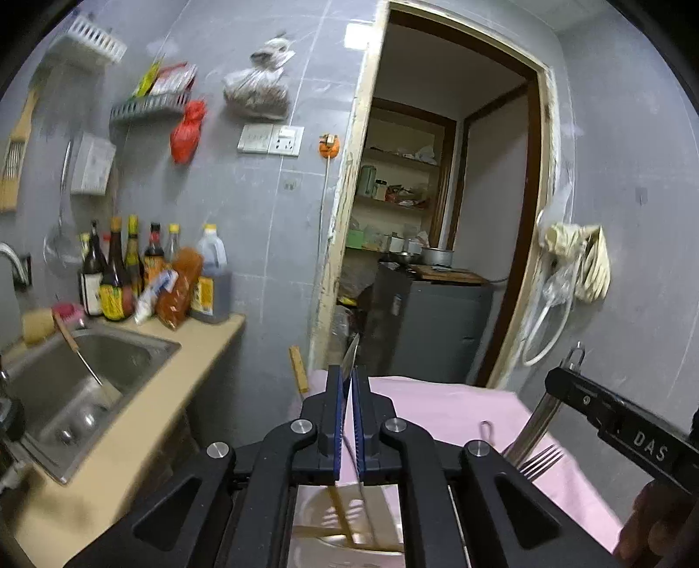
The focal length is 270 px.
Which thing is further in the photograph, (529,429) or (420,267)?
(420,267)

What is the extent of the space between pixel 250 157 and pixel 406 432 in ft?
2.474

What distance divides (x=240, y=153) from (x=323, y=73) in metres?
0.341

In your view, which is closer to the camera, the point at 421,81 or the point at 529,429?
the point at 529,429

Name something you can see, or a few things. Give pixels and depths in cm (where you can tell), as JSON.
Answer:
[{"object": "thin metal spoon", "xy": [351, 353]}, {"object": "open doorway", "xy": [437, 240], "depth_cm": 194.0}, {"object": "sink", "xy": [74, 375]}, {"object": "peeler handle", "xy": [539, 421], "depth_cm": 13.9}, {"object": "fork", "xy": [539, 460]}]

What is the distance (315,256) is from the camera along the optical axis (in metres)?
0.722

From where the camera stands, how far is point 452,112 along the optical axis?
1.636 m

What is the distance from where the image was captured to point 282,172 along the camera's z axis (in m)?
0.643

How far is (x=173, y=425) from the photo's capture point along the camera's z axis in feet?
1.042

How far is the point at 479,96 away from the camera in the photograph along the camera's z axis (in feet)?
4.357

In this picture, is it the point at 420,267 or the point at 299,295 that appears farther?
the point at 420,267

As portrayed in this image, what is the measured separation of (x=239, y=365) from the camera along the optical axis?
79.3 centimetres

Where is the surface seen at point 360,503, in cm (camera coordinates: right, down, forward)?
(1.3, 17.4, 18.8)

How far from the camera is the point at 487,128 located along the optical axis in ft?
4.319

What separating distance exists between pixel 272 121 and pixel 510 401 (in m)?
0.939

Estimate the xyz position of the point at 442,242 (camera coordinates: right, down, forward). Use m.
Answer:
(0.738, -0.471, 1.924)

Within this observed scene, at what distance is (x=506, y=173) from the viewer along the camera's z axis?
3.810ft

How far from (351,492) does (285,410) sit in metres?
0.740
